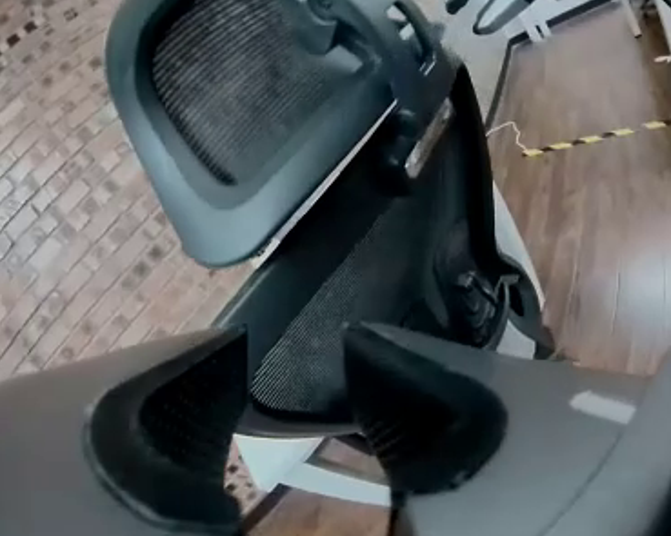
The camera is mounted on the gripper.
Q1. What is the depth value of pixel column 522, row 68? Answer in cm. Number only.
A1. 188.3

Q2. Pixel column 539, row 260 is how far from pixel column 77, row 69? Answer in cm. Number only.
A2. 209.8

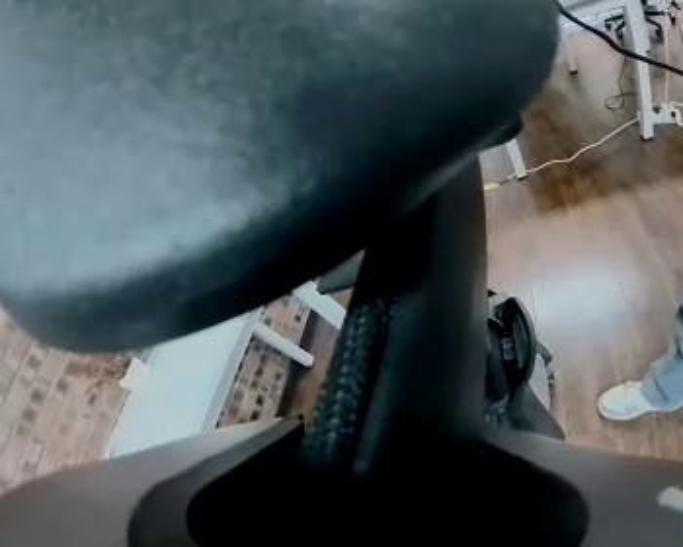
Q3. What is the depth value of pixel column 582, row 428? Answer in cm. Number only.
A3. 65.5

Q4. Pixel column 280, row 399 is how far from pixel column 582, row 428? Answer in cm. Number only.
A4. 128.9

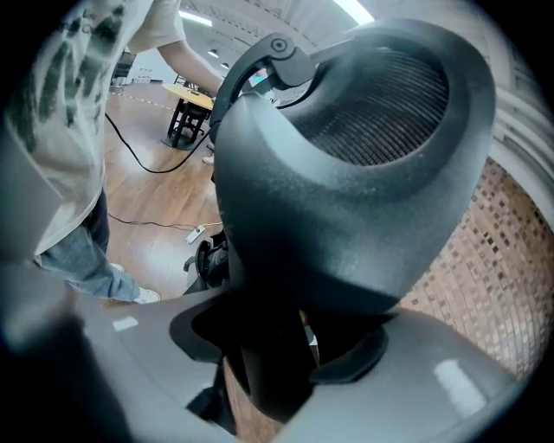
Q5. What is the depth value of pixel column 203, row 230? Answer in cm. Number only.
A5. 111.1

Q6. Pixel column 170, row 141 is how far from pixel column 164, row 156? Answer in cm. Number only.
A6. 41.5

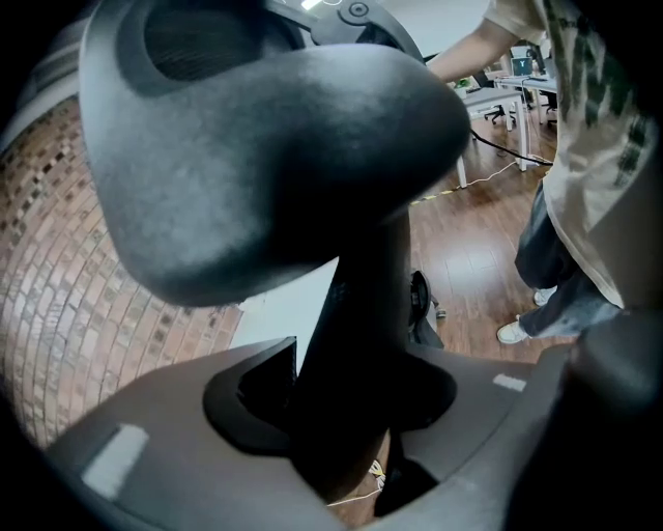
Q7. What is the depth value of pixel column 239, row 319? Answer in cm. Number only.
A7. 64.6

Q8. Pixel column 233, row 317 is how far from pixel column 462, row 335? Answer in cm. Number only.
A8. 120.8

